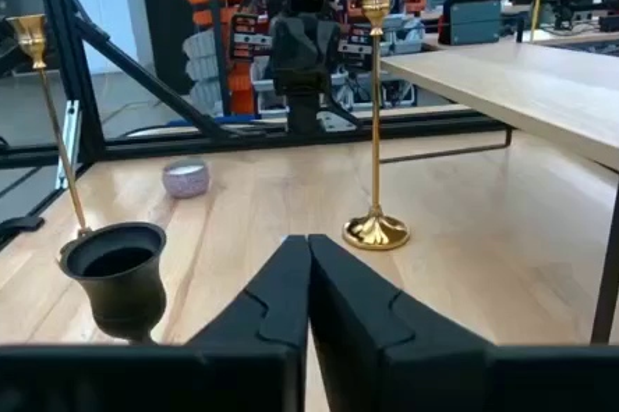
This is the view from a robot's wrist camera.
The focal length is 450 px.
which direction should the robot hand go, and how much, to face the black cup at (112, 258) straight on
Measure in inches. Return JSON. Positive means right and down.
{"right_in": -2.3, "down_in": 0.8}
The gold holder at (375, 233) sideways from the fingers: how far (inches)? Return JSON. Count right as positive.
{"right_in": 4.0}
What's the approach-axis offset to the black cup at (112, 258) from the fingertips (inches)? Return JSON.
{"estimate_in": 1.2}
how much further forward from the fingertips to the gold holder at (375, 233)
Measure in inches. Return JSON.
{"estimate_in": 11.8}
